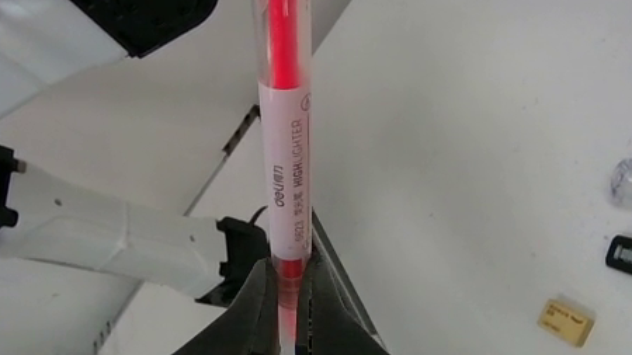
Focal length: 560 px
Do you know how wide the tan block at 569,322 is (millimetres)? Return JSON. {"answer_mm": 34}
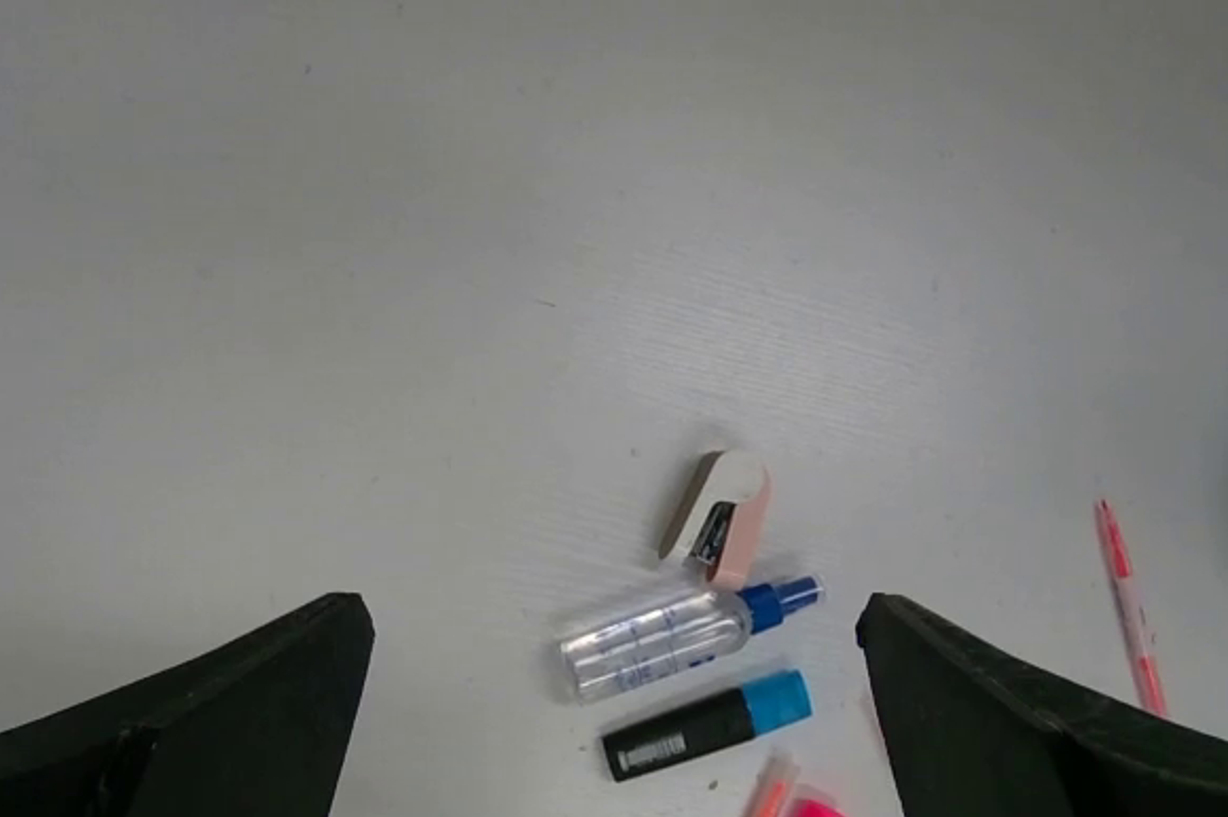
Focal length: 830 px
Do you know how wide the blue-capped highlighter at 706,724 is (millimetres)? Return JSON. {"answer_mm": 28}
